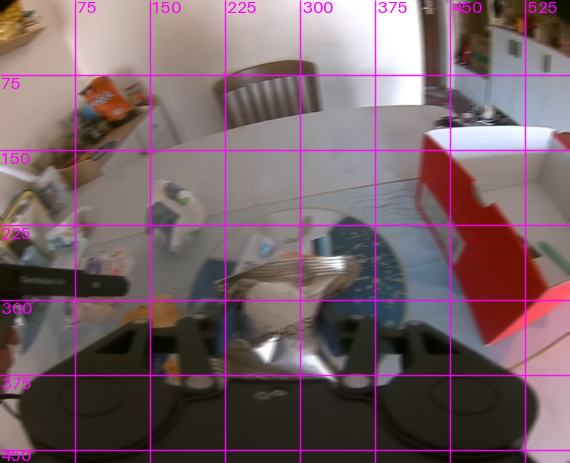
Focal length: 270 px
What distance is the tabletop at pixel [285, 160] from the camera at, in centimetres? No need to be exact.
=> 44 centimetres.
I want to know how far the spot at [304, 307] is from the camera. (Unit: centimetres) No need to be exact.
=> 13 centimetres.
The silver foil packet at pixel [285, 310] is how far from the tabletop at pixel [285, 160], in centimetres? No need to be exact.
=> 36 centimetres.
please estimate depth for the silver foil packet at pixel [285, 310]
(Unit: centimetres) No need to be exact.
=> 13 centimetres.
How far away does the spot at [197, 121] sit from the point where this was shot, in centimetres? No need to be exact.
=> 116 centimetres.
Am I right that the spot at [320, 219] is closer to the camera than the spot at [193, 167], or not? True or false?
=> True.
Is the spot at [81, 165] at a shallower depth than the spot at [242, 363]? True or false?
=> False.
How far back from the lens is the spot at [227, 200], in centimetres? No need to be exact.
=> 41 centimetres.
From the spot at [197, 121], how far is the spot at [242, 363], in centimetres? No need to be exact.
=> 128 centimetres.
